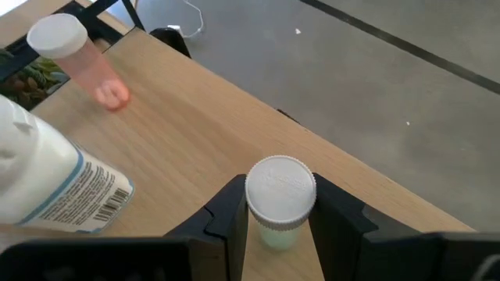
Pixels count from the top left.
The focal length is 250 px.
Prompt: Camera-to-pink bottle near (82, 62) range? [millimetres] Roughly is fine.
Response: about 141 millimetres

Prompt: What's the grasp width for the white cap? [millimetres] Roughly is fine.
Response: about 24 millimetres

